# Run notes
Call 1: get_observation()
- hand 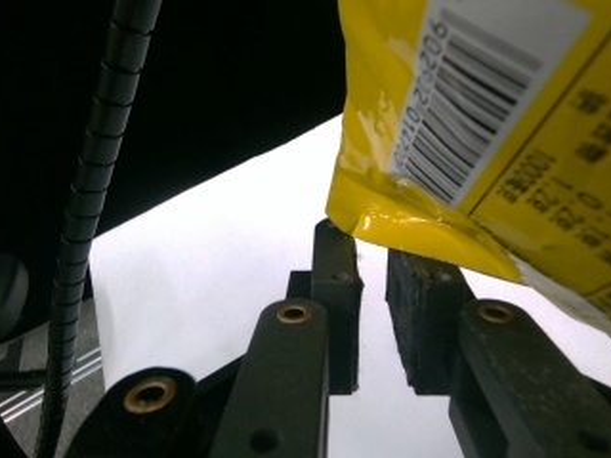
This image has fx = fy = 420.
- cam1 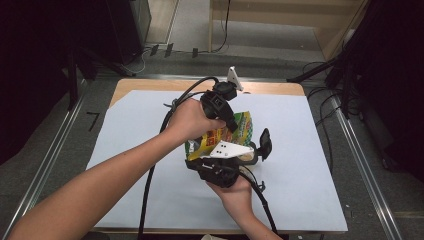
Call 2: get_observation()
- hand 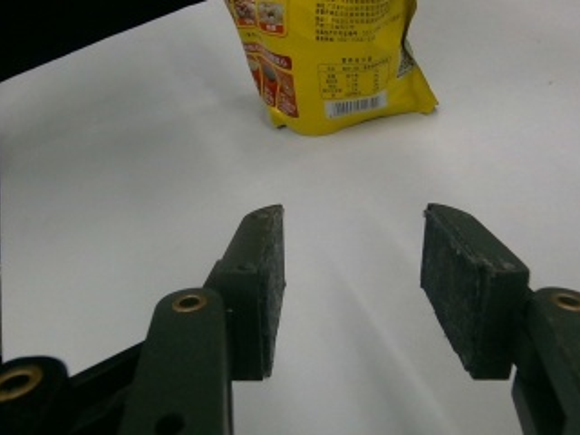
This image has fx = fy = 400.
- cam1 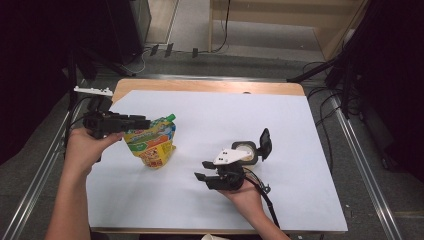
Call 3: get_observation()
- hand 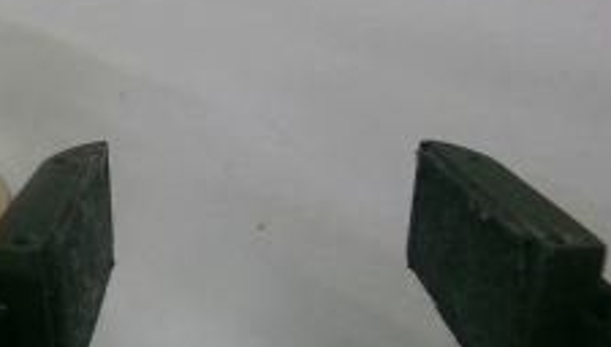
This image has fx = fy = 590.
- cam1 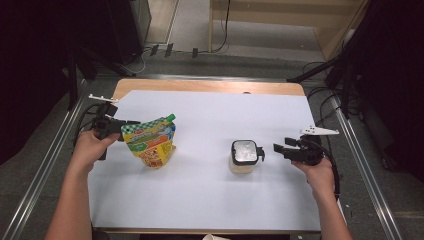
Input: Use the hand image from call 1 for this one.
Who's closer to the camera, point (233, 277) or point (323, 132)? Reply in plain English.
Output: From the camera's viewpoint, the closer of point (233, 277) and point (323, 132) is point (233, 277).
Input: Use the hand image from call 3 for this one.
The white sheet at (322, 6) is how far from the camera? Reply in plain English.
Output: The estimated depth of the white sheet at (322, 6) from the camera is 0.203 metres.
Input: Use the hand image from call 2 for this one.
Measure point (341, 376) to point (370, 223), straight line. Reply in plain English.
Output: The 3D distance between point (341, 376) and point (370, 223) comes to 0.071 metres.
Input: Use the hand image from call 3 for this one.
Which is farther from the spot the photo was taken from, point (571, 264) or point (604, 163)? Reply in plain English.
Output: Of point (571, 264) and point (604, 163), the camera is farther from point (604, 163).
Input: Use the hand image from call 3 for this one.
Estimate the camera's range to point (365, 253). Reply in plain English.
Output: Point (365, 253) sits 0.156 metres from the camera.
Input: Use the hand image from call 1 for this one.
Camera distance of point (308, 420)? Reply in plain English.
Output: As far as I can tell, point (308, 420) is 0.053 metres from the camera.
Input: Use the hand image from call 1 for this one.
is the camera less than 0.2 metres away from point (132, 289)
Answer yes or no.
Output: no
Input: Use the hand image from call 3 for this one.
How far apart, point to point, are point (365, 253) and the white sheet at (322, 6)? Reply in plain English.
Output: The vector from point (365, 253) to the white sheet at (322, 6) has a length of 0.091 metres.
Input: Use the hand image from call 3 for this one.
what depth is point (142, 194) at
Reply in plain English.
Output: The image puts point (142, 194) at a depth of 0.172 metres.
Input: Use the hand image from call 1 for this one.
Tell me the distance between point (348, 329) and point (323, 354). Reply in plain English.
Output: Point (323, 354) lies at a distance from point (348, 329) of about 0.019 metres.
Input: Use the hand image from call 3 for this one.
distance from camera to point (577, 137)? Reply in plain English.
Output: Measured from the camera, point (577, 137) is 0.167 metres away.
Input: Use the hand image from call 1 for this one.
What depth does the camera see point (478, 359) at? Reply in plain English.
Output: Along the camera's viewing axis, point (478, 359) is 0.065 metres out.
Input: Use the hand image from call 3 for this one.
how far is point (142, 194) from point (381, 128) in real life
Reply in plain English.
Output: The direct distance between point (381, 128) and point (142, 194) works out to 0.073 metres.
